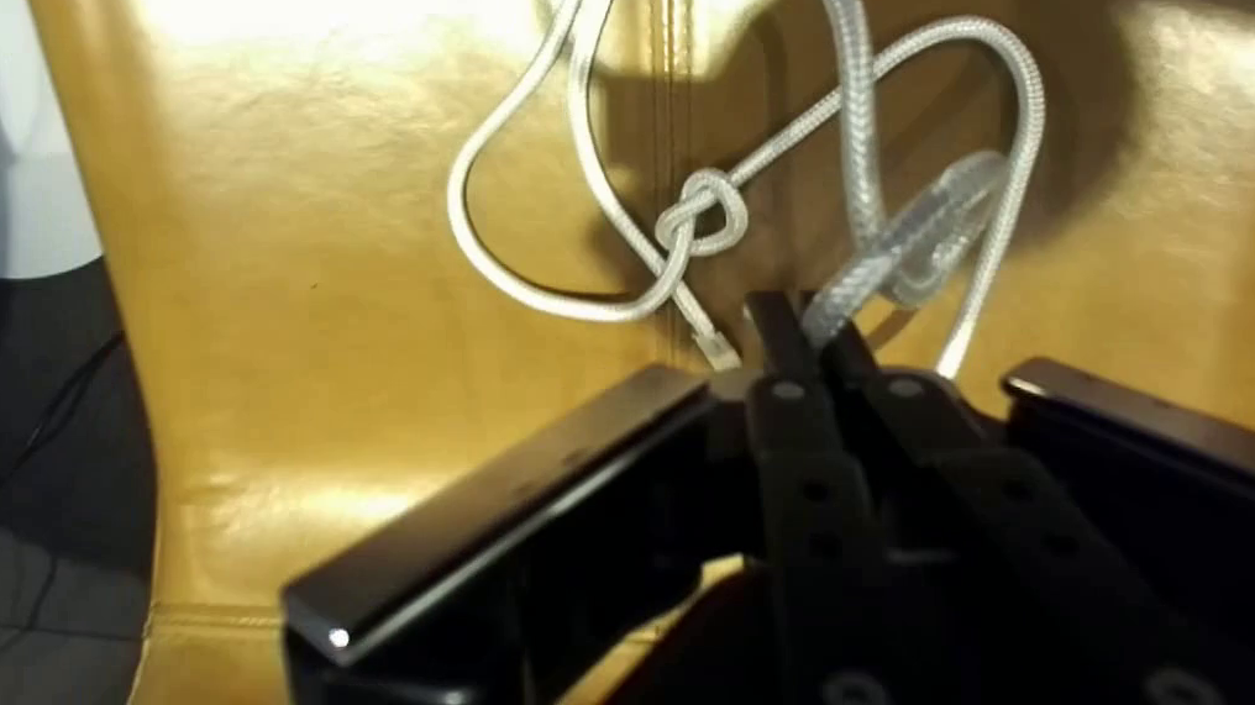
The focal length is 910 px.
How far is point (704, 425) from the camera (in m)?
0.121
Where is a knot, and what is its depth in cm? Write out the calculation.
Pixel: (708, 190)
Opposite edges: (680, 200), (737, 241)
Size in the image = sqrt((737 - 680)^2 + (241 - 200)^2) = 70 px
Physical size ≈ 2.3 cm
Distance from the camera = focal length * physical size / size in the image = 910 * 2.3 / 70 = 29.9 cm
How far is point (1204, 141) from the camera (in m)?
0.267
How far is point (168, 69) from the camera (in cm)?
30.7
